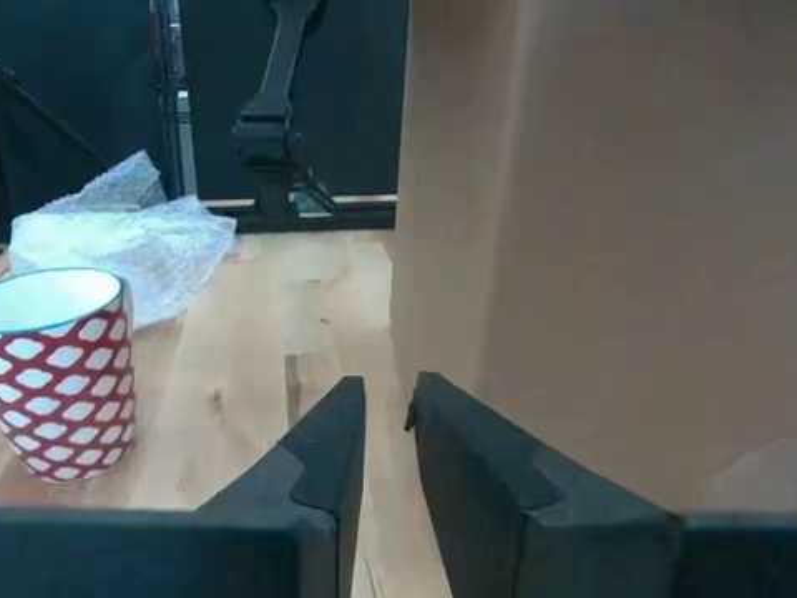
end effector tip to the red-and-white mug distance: 22.9 centimeters
